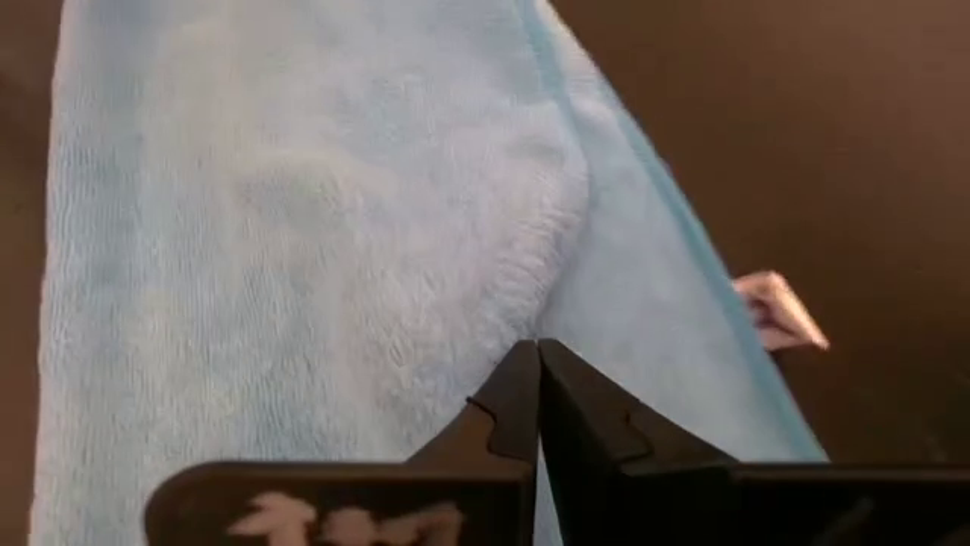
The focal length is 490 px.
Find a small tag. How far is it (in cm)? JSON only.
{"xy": [782, 320], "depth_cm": 14.1}
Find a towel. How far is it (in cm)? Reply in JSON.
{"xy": [361, 191], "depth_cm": 16.3}
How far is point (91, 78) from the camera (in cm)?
18.8
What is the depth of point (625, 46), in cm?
18.7
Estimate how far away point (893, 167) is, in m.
0.157
